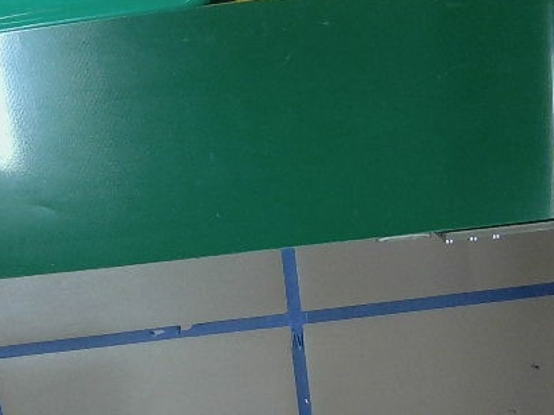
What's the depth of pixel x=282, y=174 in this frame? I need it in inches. 15.1
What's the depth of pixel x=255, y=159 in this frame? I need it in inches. 15.1
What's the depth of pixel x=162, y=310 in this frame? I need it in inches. 18.7
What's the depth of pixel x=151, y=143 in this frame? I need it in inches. 14.9
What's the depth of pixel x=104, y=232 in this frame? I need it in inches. 15.3
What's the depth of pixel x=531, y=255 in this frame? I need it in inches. 18.6
